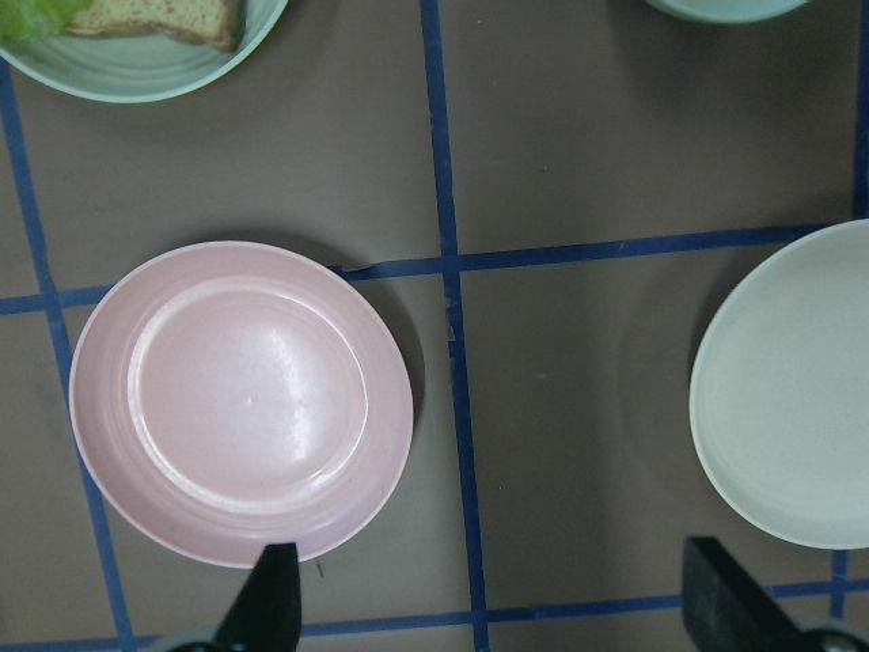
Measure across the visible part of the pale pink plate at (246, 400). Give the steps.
Real span ≈ 20.1 cm
Edges: (73, 423), (408, 383)
Span in pixels = √((408 - 73)² + (423 - 383)²) = 337 px
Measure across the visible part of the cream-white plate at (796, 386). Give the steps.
Real span ≈ 17.5 cm
Edges: (778, 251), (778, 537)
Span in pixels = 537 - 251 = 286 px
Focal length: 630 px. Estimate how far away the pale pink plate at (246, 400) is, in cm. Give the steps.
Distance = focal length × real span / span in pixels = 630 × 20.1 / 337 = 37.6 cm
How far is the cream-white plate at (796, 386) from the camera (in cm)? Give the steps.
Distance = focal length × real span / span in pixels = 630 × 17.5 / 286 = 38.5 cm
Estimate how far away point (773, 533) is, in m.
0.381
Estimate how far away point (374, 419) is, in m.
0.389
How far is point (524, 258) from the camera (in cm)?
37.5
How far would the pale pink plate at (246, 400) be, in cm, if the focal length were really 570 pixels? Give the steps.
Distance = focal length × real span / span in pixels = 570 × 20.1 / 337 = 34.0 cm
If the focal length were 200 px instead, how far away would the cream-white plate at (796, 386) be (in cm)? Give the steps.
Distance = focal length × real span / span in pixels = 200 × 17.5 / 286 = 12.2 cm
